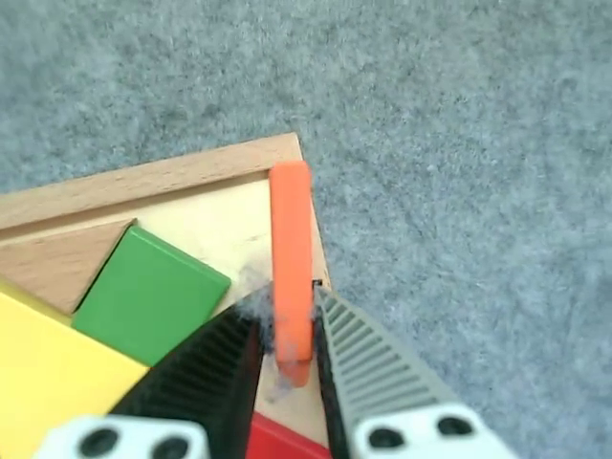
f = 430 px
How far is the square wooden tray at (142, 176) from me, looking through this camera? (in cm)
Around 13.1 centimetres.
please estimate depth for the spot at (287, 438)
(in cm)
About 14.4 centimetres.
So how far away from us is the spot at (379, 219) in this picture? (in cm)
Roughly 15.3 centimetres from the viewpoint.
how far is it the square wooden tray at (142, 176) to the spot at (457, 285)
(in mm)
I'd say 115 millimetres.
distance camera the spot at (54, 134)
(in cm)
Its depth is about 13.5 centimetres.
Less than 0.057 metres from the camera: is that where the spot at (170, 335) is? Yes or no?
no
